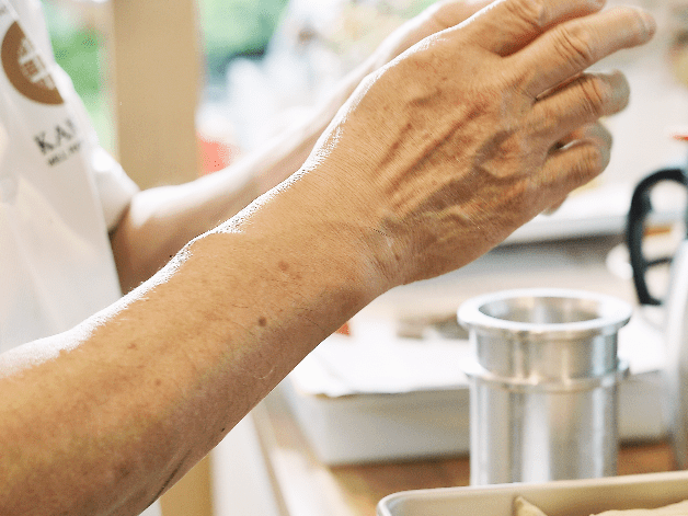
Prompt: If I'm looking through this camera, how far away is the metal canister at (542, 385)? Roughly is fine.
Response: 1.05m

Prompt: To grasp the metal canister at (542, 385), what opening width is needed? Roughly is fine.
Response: 0.09m

